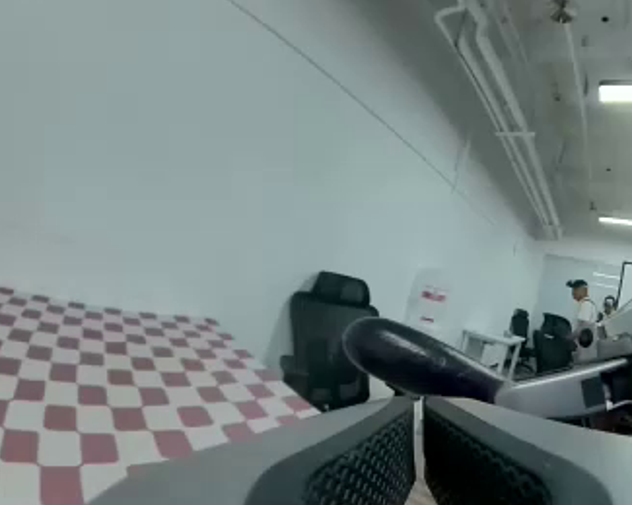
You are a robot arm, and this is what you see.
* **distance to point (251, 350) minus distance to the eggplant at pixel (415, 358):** 1.34 meters
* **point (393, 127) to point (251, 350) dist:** 1.61 meters
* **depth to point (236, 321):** 1.45 meters
